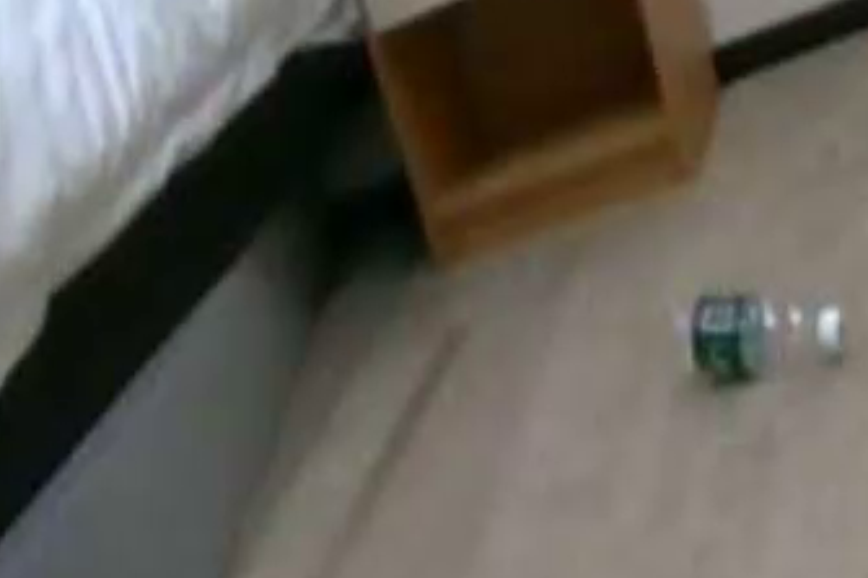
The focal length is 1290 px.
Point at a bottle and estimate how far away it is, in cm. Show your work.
Pixel: (742, 338)
Opposite edges: (682, 339), (843, 339)
Size in pixels = 843 − 682 = 161 px
Real size ≈ 15.5 cm
Distance = focal length × real size ÷ size in pixels = 1290 × 15.5 ÷ 161 = 124.2 cm
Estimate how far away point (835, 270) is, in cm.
137.1
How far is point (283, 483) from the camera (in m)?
1.526
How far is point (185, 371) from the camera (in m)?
1.403
